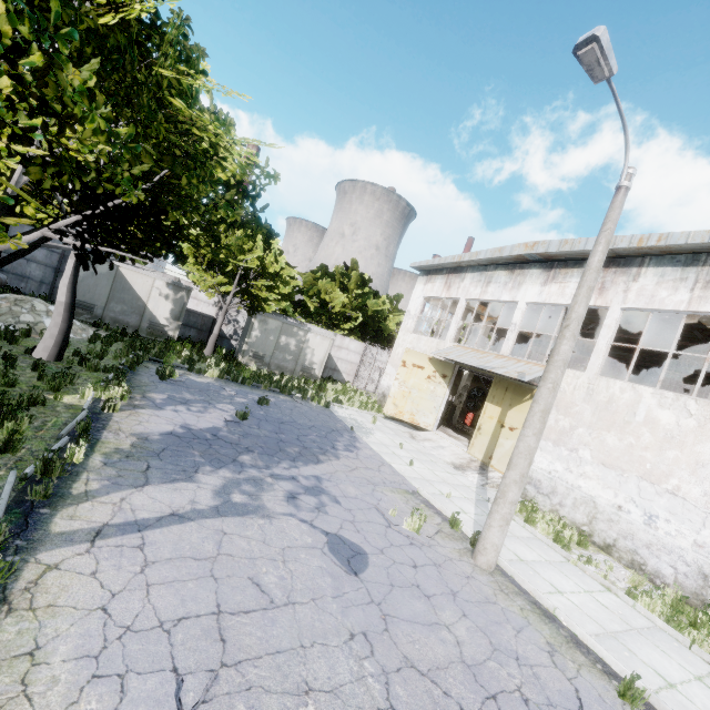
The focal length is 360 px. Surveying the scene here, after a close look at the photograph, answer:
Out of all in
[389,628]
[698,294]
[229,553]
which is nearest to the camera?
[389,628]

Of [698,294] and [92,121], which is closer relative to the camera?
[92,121]

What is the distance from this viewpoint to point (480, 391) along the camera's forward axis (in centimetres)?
2909

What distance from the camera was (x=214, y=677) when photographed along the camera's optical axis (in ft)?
11.8

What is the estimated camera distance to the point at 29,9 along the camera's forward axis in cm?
335

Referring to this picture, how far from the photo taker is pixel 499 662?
512 cm

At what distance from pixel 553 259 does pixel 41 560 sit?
18.6 m

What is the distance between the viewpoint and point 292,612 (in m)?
4.72

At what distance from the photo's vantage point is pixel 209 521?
597 centimetres

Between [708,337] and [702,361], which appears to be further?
[702,361]

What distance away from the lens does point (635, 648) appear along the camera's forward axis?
6.63m

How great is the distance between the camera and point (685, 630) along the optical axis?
779 centimetres

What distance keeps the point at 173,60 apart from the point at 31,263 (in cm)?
2060

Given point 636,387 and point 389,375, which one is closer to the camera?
point 636,387

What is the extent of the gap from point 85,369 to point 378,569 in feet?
34.7

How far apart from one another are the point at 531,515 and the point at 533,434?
18.1 feet

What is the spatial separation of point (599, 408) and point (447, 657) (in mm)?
10796

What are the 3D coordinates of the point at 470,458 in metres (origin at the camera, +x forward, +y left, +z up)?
(16.28, -5.32, -4.76)

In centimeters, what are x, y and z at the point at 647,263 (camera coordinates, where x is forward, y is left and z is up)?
(1249, -1029, 322)

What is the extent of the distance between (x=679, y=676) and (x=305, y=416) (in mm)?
12036

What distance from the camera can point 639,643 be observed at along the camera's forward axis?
683 centimetres

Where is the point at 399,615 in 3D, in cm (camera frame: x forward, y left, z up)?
(537, -68, -393)

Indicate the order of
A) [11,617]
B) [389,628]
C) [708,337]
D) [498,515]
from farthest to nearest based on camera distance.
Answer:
[708,337] → [498,515] → [389,628] → [11,617]
